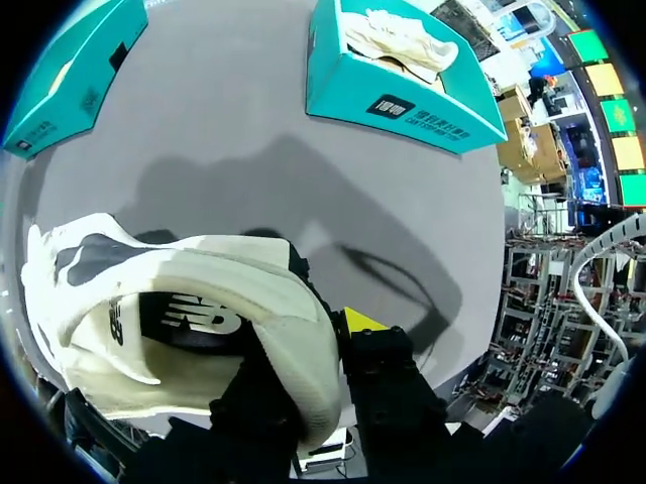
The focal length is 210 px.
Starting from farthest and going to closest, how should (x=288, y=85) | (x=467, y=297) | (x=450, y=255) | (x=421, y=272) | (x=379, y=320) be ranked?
(x=467, y=297) > (x=450, y=255) > (x=421, y=272) > (x=379, y=320) > (x=288, y=85)

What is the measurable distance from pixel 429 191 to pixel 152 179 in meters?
0.47

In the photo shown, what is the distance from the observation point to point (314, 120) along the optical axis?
0.976ft

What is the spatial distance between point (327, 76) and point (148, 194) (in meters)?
0.28

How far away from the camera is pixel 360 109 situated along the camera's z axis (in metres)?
0.27

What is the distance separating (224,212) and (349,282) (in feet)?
0.68

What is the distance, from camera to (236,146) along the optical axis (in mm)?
261

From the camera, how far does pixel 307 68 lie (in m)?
0.29

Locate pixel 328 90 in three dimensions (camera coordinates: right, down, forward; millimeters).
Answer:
(1, -178, 228)

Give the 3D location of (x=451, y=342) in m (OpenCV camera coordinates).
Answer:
(0.312, 0.278, 0.420)

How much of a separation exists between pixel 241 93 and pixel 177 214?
0.663 ft

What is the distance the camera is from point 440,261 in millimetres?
388

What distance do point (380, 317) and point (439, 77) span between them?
0.61m

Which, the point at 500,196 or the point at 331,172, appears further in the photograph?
the point at 500,196

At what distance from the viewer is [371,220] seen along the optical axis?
0.33 m

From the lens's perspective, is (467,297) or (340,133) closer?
(340,133)

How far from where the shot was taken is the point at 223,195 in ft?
0.84

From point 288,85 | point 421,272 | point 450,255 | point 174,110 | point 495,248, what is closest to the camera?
point 174,110

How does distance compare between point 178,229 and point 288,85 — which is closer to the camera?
point 178,229

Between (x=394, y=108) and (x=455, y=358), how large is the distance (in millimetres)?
612

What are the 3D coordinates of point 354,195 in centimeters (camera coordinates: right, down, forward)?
(4.1, -5.6, 32.0)

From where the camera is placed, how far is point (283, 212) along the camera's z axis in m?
0.28

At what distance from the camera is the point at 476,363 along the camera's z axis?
1.62m
